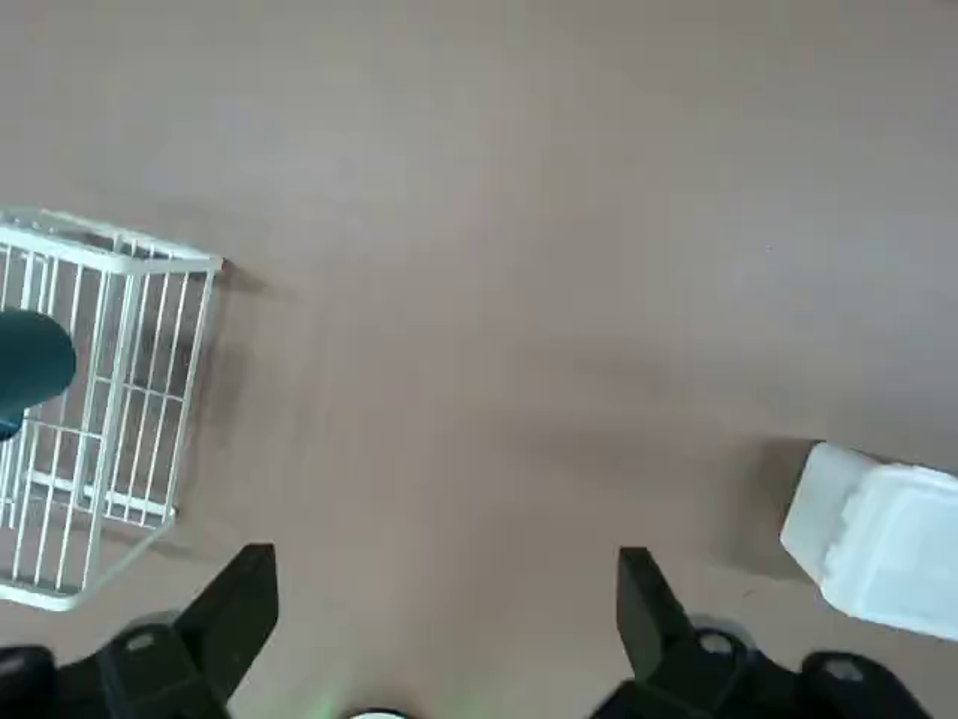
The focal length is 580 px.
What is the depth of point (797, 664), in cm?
69.8
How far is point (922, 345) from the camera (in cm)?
62.6
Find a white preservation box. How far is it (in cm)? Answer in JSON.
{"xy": [870, 531], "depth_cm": 53.6}
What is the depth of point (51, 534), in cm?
67.8
